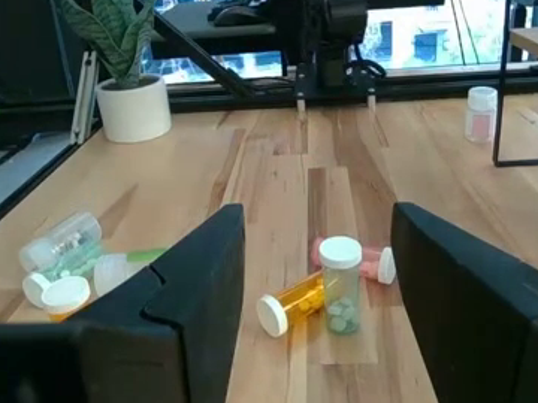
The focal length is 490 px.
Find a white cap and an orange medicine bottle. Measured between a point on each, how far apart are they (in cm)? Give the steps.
White cap: at (341, 251), depth ~ 29.4 cm
Orange medicine bottle: at (286, 308), depth ~ 32.2 cm
Offset across the image ~ 5.5 cm
Depth offset = 32.2 - 29.4 = 2.8 cm
Total distance = sqrt(offset across the image**2 + depth offset**2) = sqrt(5.5**2 + 2.8**2) = 6.2 cm
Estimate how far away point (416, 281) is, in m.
0.091
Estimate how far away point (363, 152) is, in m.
0.575
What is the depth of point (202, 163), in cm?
58.2
